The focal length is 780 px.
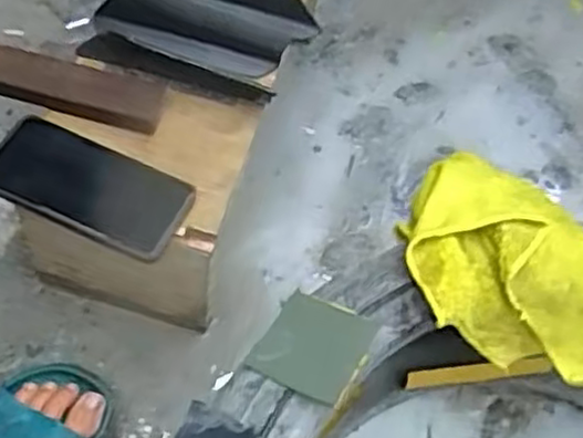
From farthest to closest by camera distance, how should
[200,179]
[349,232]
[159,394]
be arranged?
1. [349,232]
2. [159,394]
3. [200,179]

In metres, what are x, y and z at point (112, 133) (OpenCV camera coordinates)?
(-0.153, -0.073, 0.662)

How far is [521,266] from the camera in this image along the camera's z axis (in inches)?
21.73

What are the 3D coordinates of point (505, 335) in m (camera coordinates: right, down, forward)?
(0.164, 0.089, 0.605)

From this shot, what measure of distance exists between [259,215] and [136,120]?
23.2cm

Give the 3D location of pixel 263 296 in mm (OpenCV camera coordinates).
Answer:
(-29, 81, 817)

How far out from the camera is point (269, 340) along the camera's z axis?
0.54 meters

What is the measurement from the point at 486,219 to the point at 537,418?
0.957ft

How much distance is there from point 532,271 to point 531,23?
0.57 m

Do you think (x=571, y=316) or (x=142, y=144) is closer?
(x=571, y=316)

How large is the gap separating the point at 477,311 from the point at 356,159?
1.175 feet

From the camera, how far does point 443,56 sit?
984 mm

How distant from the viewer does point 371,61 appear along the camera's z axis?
974mm

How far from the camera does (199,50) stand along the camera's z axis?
0.72 m

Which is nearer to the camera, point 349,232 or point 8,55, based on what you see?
point 8,55

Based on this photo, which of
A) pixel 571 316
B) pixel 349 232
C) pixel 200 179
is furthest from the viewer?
pixel 349 232

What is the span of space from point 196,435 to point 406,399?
328mm

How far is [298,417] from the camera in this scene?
0.52m

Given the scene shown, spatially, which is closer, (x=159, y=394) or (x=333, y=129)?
(x=159, y=394)

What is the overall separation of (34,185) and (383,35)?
1.762 feet

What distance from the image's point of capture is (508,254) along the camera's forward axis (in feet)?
1.81

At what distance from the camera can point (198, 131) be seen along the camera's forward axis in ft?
2.24

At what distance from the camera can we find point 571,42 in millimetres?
1003
